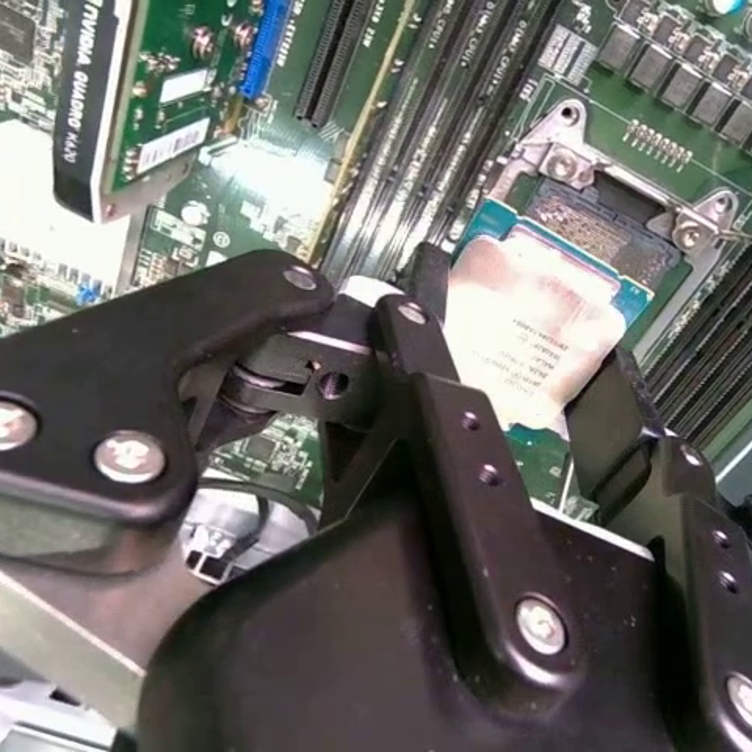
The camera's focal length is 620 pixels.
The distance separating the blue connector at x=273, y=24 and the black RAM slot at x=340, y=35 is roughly 1.9 centimeters.
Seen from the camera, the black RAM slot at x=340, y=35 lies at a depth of 17.3 centimeters.
